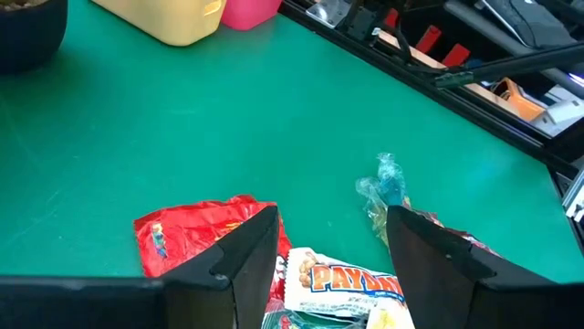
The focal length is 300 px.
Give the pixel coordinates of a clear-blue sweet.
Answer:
(388,183)

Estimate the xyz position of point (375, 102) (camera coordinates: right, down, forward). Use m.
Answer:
(0.106, -0.085, 0.387)

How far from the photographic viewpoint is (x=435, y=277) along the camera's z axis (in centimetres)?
7.0

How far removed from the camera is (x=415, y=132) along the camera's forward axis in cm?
37.6

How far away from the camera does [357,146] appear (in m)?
0.315

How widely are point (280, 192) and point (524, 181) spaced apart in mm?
363

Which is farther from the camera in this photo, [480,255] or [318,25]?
[318,25]

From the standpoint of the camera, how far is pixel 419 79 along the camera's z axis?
1.483 ft

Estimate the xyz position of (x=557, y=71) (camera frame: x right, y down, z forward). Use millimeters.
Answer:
(541, -196, 600)

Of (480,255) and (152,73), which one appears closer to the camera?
(480,255)

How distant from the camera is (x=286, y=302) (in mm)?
174

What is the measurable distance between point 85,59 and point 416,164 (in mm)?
342

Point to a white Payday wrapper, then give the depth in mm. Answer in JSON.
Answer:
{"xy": [342, 281], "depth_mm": 185}

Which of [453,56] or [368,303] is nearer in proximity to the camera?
[368,303]

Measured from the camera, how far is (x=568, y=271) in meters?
0.310

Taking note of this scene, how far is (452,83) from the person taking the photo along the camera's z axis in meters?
0.438

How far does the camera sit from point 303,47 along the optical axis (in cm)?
41.2

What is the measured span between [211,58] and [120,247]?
0.224 meters

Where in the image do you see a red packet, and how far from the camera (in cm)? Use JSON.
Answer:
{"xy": [205, 228], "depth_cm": 18.3}

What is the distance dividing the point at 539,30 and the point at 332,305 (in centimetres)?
83.8
